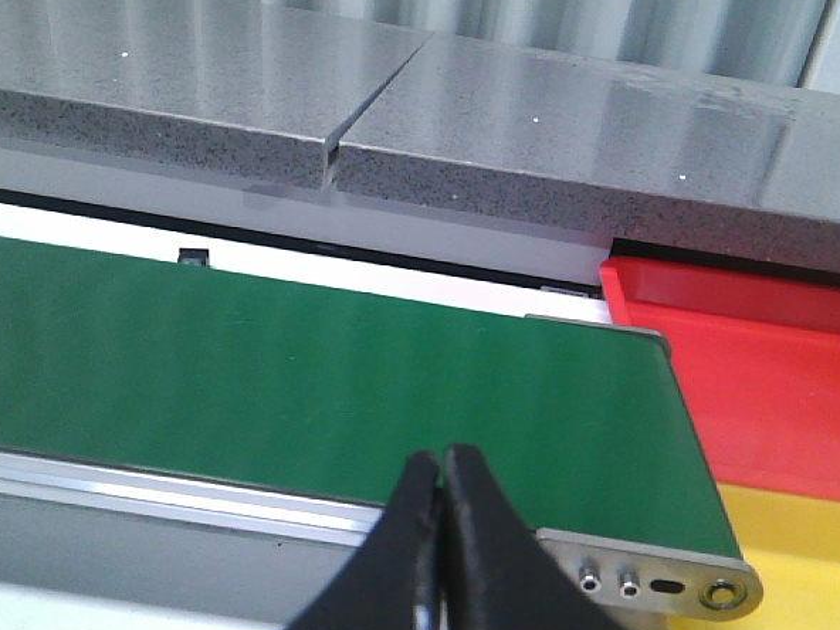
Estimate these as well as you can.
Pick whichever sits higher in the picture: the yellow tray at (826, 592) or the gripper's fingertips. The gripper's fingertips.
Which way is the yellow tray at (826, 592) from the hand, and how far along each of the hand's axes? 173 mm to the right, 163 mm down and 162 mm forward.
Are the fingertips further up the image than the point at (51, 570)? Yes.
